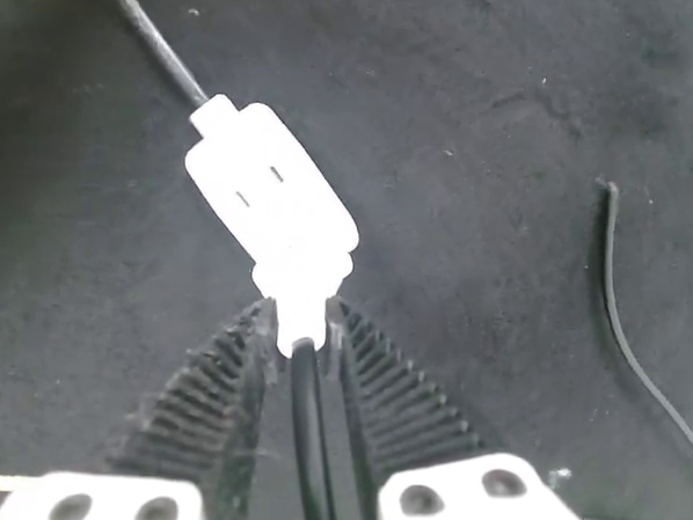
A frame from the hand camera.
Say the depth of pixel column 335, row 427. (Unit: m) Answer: 0.192 metres.
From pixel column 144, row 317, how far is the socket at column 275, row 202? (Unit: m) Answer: 0.068 metres.
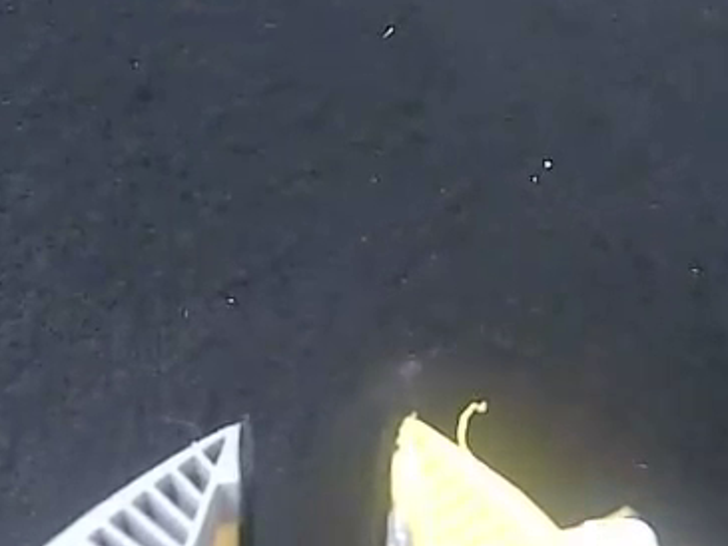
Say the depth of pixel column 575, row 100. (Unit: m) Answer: 0.259 metres.
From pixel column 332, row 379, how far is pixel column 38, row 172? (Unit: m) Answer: 0.092 metres.
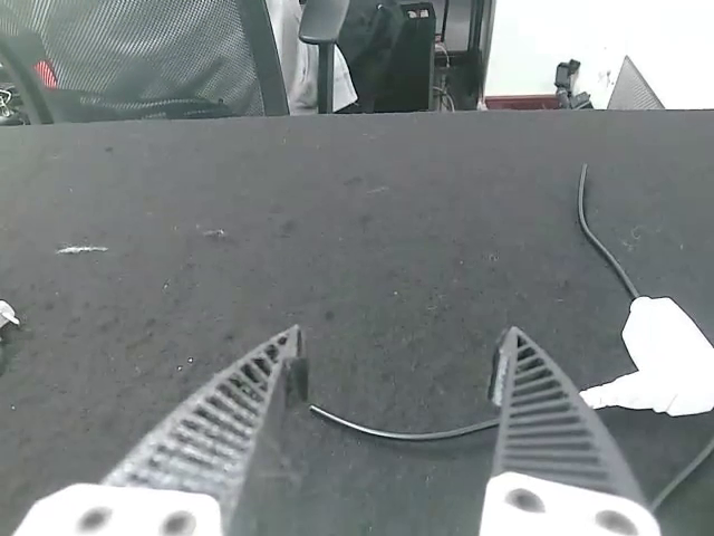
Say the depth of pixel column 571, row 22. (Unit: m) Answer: 1.525 metres.
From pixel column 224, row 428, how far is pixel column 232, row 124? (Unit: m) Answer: 0.362 metres.
